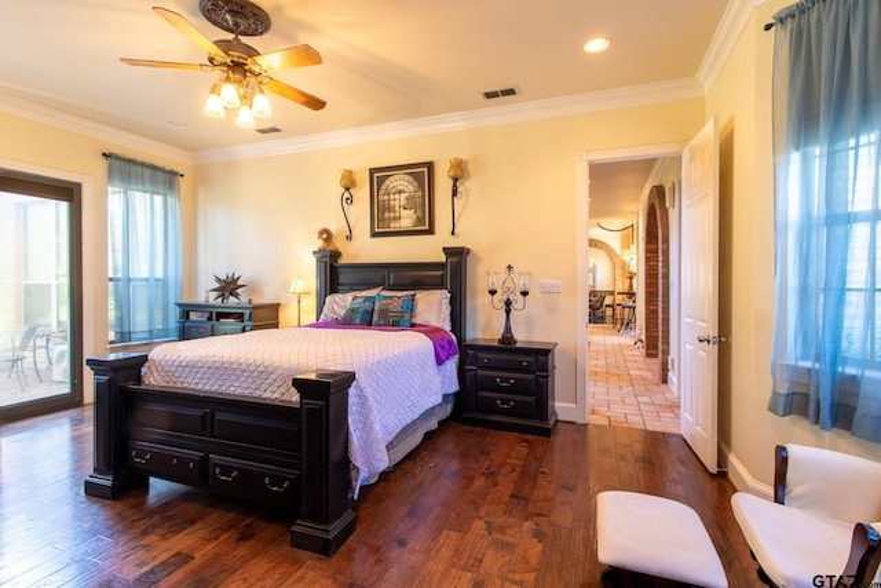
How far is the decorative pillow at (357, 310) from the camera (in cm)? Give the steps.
Edges: (339, 320), (372, 320)
Actual size: about 30.5 cm
Size in the image = 372 - 339 = 33 px
Focal length: about 420 px
Depth = focal length * actual size / size in the image = 420 * 30.5 / 33 = 388.2 cm
